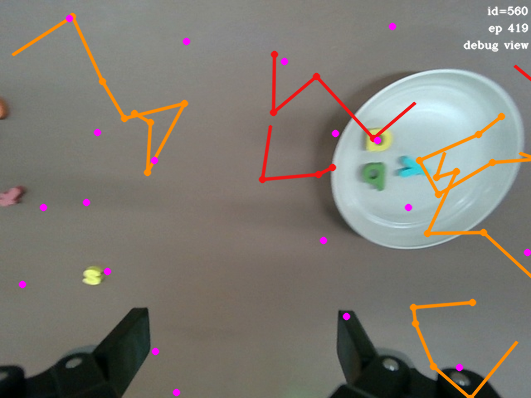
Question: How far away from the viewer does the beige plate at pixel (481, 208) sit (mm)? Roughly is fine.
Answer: about 363 mm

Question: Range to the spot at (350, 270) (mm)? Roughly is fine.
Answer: about 421 mm

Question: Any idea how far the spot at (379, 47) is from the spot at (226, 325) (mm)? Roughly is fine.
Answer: about 400 mm

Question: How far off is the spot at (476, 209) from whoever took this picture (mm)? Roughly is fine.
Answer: about 366 mm

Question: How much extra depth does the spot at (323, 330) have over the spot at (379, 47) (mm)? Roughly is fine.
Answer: about 151 mm

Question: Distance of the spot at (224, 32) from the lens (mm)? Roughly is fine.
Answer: about 308 mm

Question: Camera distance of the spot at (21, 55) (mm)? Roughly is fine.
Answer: about 316 mm

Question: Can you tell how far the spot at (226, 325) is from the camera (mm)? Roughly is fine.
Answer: about 461 mm

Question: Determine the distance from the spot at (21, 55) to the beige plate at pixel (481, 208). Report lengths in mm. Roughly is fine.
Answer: about 513 mm

